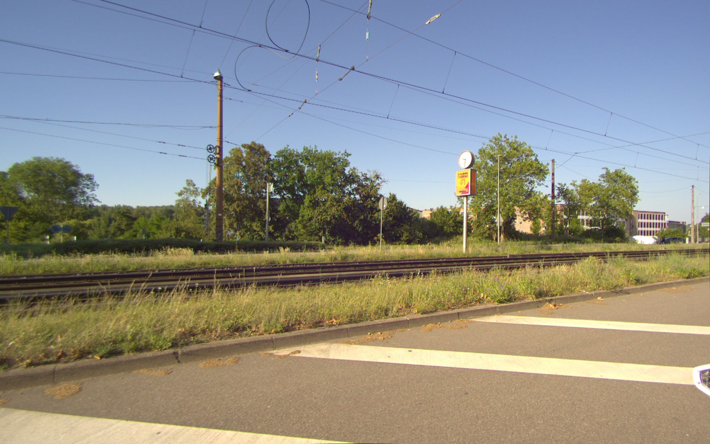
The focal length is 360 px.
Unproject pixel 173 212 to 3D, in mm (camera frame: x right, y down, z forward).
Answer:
(-26002, -1643, 51574)

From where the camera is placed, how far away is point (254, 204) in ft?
135

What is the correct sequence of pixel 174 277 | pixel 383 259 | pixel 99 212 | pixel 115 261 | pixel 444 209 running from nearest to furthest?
pixel 174 277, pixel 115 261, pixel 383 259, pixel 444 209, pixel 99 212

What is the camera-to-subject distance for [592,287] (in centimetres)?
800

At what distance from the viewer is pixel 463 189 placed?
63.2ft

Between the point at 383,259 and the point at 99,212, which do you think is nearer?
the point at 383,259

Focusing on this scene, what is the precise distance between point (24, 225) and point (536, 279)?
3473 inches

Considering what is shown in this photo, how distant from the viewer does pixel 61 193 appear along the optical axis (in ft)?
232

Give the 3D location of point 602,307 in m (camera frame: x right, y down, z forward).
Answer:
(4.55, 1.48, 6.77)

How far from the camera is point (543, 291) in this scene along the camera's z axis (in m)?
7.30

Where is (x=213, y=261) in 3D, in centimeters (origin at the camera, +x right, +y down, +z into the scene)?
(-489, 121, 1238)

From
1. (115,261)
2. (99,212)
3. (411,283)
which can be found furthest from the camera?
(99,212)

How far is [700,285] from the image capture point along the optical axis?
31.4 ft

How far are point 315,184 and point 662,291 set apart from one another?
121ft

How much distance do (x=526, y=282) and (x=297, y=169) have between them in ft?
131

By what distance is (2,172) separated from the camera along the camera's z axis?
77.2 metres

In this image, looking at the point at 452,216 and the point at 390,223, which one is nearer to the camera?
the point at 390,223

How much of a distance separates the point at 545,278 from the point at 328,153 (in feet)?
133

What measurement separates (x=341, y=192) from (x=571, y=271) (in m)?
35.0

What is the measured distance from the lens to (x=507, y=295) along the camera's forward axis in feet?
22.4

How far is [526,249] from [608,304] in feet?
49.7

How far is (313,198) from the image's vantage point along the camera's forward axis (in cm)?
4136

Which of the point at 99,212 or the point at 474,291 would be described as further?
the point at 99,212
